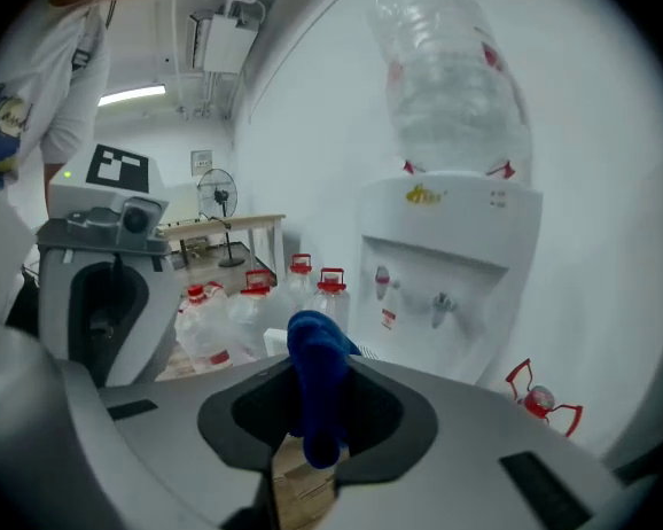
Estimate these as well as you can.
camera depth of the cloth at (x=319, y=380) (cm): 8.3
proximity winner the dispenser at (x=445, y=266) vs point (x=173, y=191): dispenser at (x=445, y=266)
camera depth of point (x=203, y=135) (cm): 262.3
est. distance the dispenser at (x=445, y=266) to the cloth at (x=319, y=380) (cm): 23.7
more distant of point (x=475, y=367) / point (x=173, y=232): point (x=173, y=232)
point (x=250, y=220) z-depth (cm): 97.3
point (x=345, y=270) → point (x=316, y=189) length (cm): 46.2
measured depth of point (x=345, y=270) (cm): 83.0
